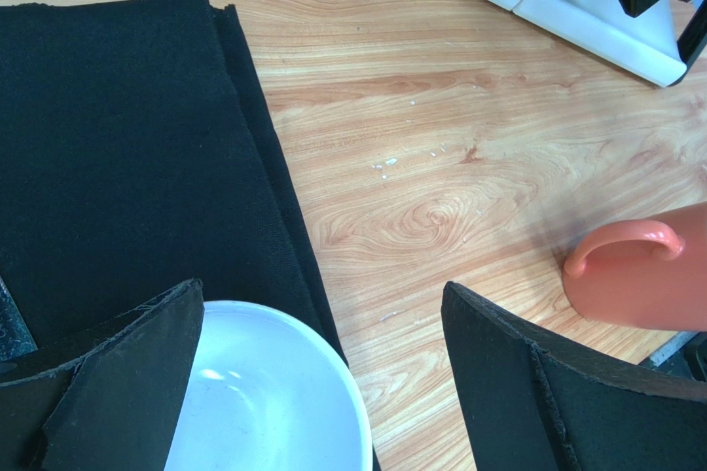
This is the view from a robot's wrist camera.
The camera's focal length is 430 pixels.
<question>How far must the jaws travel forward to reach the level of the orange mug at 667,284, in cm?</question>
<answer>about 6.5 centimeters</answer>
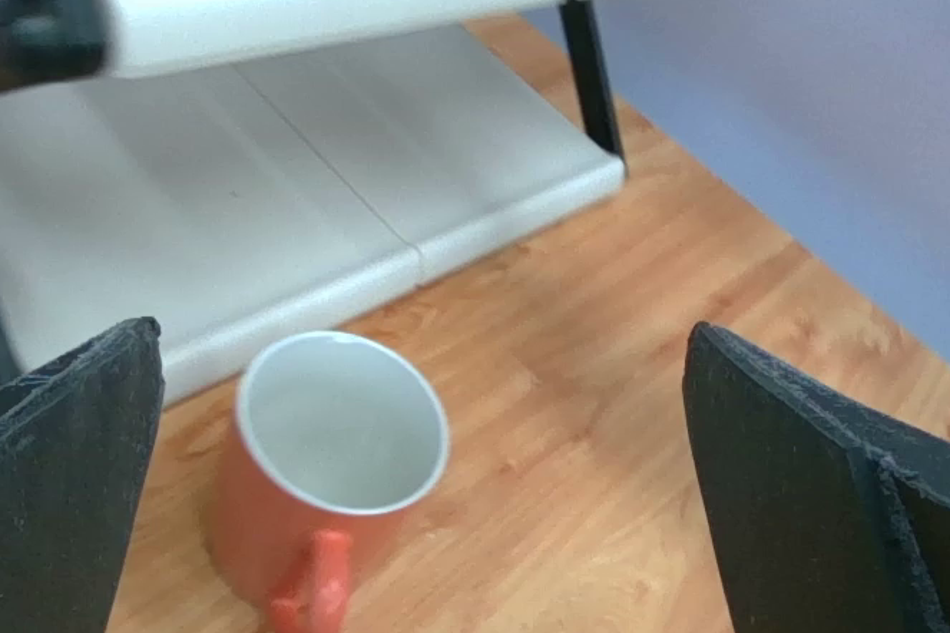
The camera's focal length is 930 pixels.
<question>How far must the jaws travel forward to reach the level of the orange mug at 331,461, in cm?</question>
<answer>about 9.8 centimeters</answer>
